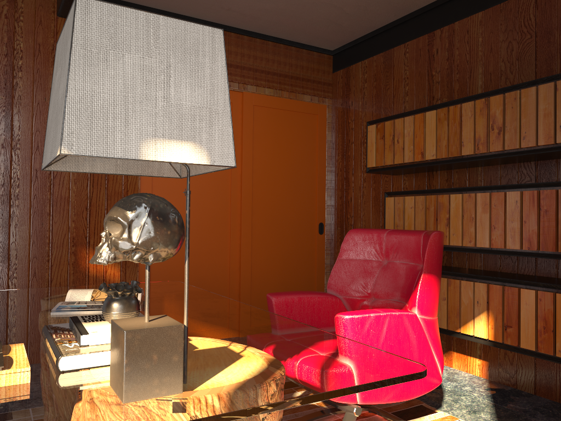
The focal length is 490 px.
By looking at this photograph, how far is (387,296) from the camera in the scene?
230cm

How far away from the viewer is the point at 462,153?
2.90 metres

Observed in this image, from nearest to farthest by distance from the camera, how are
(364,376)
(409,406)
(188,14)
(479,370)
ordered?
1. (364,376)
2. (409,406)
3. (479,370)
4. (188,14)

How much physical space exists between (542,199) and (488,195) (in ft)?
1.02

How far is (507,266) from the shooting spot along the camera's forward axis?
2981mm

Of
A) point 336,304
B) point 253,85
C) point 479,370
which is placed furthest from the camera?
point 253,85

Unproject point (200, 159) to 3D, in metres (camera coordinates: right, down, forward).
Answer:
(-0.15, -0.09, 0.91)

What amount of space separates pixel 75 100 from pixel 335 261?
381cm

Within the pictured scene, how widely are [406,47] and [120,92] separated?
3.34 m

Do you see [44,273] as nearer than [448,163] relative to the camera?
No

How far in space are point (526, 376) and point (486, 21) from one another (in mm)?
2218

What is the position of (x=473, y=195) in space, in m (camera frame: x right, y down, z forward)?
(1.12, -0.08, 2.83)

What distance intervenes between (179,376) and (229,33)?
11.5 ft

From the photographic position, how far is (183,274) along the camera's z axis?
3835 mm

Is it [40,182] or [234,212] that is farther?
[234,212]

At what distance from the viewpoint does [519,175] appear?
293cm

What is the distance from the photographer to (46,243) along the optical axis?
328 centimetres

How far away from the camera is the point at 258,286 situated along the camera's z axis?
415cm

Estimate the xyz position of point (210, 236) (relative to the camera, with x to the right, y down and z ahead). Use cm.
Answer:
(-57, 21, 396)

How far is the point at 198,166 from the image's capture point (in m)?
1.11

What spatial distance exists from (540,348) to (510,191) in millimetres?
828

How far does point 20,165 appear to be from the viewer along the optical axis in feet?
10.5

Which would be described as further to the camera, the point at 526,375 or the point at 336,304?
the point at 526,375
